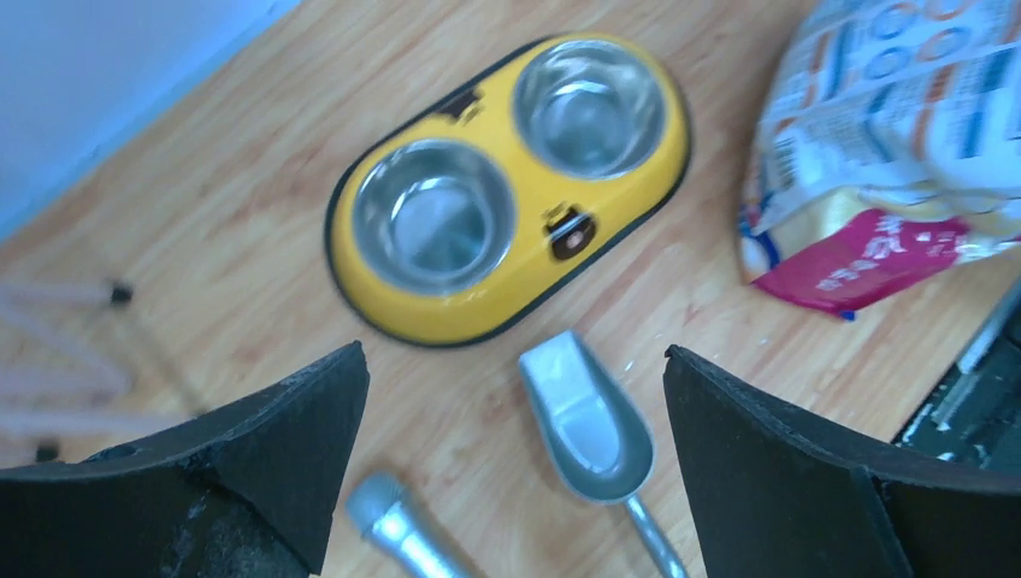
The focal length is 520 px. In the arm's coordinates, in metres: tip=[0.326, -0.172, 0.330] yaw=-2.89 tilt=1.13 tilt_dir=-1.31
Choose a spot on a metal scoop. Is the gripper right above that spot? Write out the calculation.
Metal scoop: pixel (597, 436)
Going straight down, the gripper lands at: (523, 399)
Gap right in the image ≈ 0.062 m
Gap up in the image ≈ -0.031 m
Image right, in the arm's axes = (cos(yaw), sin(yaw)) = (cos(-2.89), sin(-2.89)) = (-0.969, -0.249)
Image up, in the arm's axes = (-sin(yaw), cos(yaw)) = (0.249, -0.969)
Move = gap right × image right + gap up × image up = 0.062 × (-0.969, -0.249) + (-0.031) × (0.249, -0.969) = (-0.068, 0.015) m
Target = tip + move = (0.326, -0.172) + (-0.068, 0.015) = (0.258, -0.157) m
Distance to move = √((-0.068)² + 0.015²) = 0.070 m
Lined up (within 0.02 m)? 0.070 ≥ 0.02, so no
